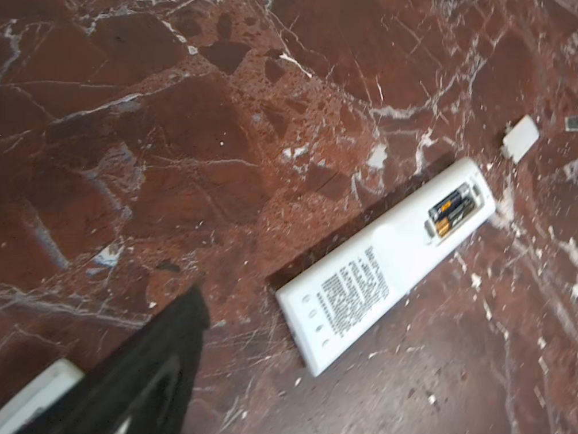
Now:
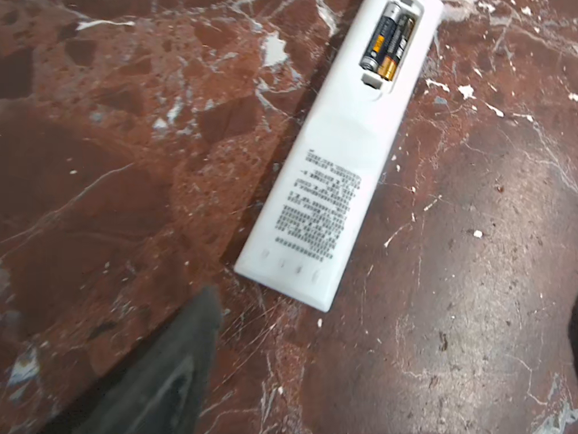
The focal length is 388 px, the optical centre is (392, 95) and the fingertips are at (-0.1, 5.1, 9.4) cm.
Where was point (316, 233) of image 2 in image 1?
[343, 310]
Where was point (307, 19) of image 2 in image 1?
[407, 152]
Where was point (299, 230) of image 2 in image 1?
[334, 299]
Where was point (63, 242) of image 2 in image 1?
[186, 186]
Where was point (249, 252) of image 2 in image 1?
[296, 289]
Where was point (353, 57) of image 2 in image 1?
[426, 203]
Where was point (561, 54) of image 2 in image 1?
[546, 303]
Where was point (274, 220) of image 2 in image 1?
[323, 278]
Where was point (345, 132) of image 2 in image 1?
[397, 252]
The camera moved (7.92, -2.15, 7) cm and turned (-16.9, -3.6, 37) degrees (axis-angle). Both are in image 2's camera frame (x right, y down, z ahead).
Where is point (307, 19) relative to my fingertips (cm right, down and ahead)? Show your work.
In image 1: (407, 152)
Lens distortion: small
Corrected for the turn = (407, 152) rotated by (16.9, 3.6, -37) degrees = (426, 16)
Parallax in x = 426 − 307 = 119 px
Pixels from centre = 426 − 392 = 34 px
Depth = (focal length × move right − pixels from centre × move ahead) ÷ parallax = (388 × 7.92 − 34 × 7) ÷ 119 = (3072.96 − 238) ÷ 119 = 2834.96 ÷ 119 = 23.8 cm
Right of the camera ≈ -5.2 cm
Down from the camera ≈ -4.4 cm
Offset = (right, down, depth) − fingertips = (-5.2, -4.4, 23.8) − (-0.1, 5.1, 9.4) = (-5.1, -9.5, 14.4) cm
Between the fingers? no
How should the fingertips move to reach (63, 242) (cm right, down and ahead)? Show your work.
In image 1: (186, 186)
Lens distortion: small
Corrected for the turn = (186, 186) rotated by (16.9, 3.6, -37) degrees = (280, 165)
Parallax in x = 280 − 63 = 217 px
Pixels from centre = 280 − 392 = -112 px
Depth = (focal length × move right − pixels from centre × move ahead) ÷ parallax = (388 × 7.92 − (-112) × 7) ÷ 217 = (3072.96 − (-784)) ÷ 217 = 3856.96 ÷ 217 = 17.8 cm
Right of the camera ≈ -15.2 cm
Down from the camera ≈ 6.3 cm
Offset = (right, down, depth) − fingertips = (-15.2, 6.3, 17.8) − (-0.1, 5.1, 9.4) = (-15.1, 1.2, 8.4) cm
Between the fingers? no
